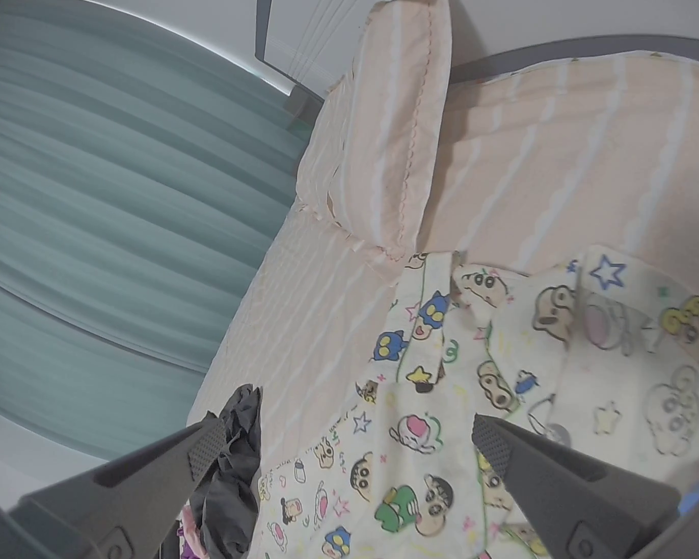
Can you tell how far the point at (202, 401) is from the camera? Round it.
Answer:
About 46 inches.
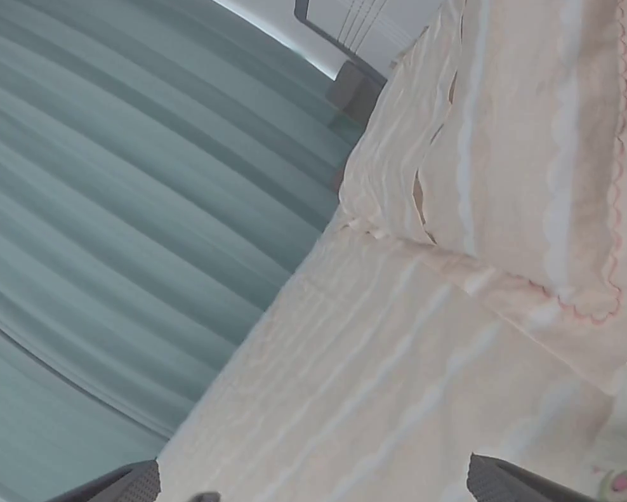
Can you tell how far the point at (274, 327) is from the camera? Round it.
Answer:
About 31 inches.
